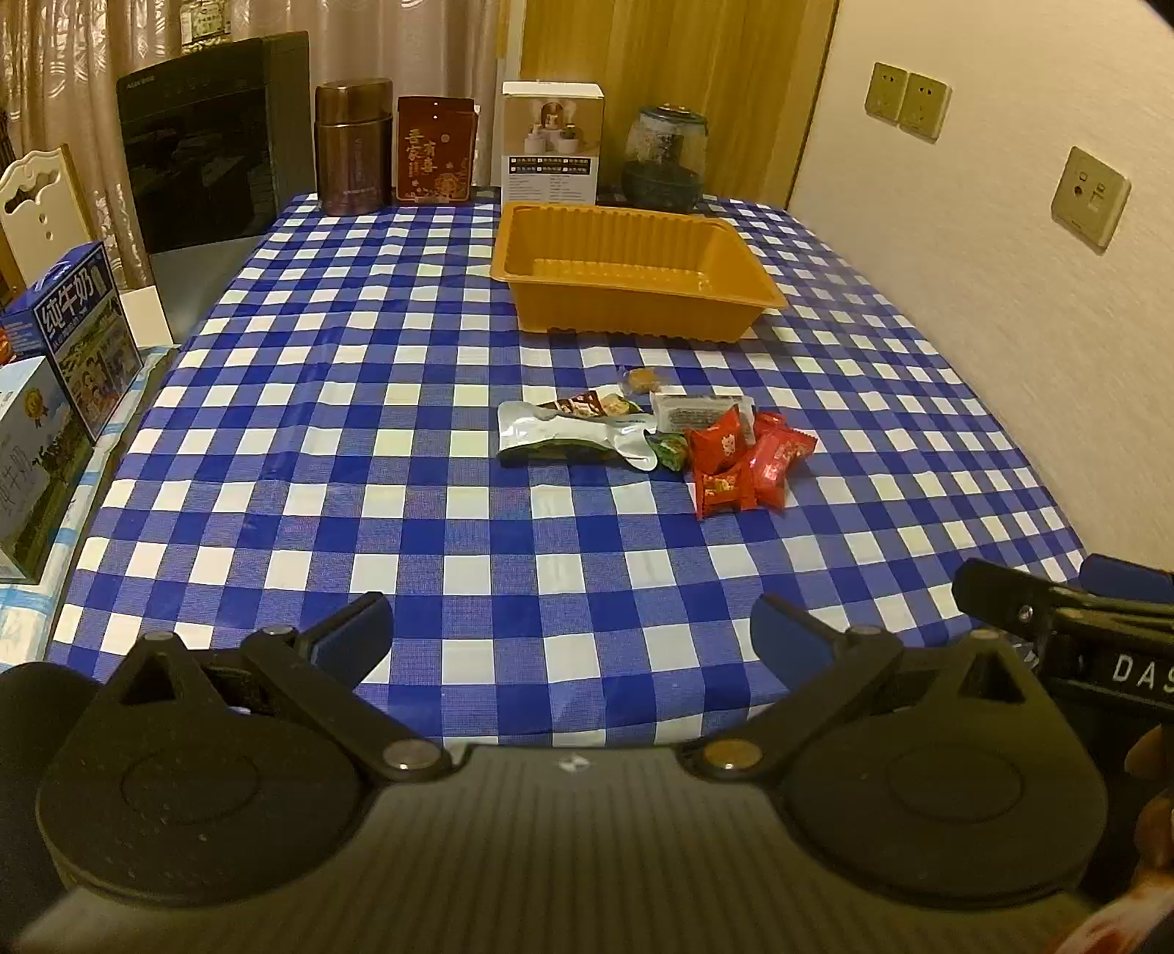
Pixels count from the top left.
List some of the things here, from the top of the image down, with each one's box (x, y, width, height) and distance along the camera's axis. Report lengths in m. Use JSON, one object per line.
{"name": "brown metal canister", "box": [315, 79, 79, 136], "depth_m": 0.609}
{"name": "white cardboard box", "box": [501, 81, 103, 124], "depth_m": 0.639}
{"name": "glass jar", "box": [621, 105, 87, 108], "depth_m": 0.718}
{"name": "orange plastic basket", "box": [490, 203, 296, 139], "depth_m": 0.613}
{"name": "white snack bar", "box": [652, 392, 103, 53], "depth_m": 0.410}
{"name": "silver snack packet", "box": [497, 401, 161, 71], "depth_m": 0.391}
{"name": "red candy wrapper", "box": [687, 406, 59, 69], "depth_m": 0.371}
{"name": "red candy wrapper", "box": [748, 412, 69, 98], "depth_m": 0.372}
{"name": "green wrapped candy", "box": [646, 433, 43, 40], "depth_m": 0.378}
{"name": "red candy wrapper", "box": [693, 456, 64, 64], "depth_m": 0.362}

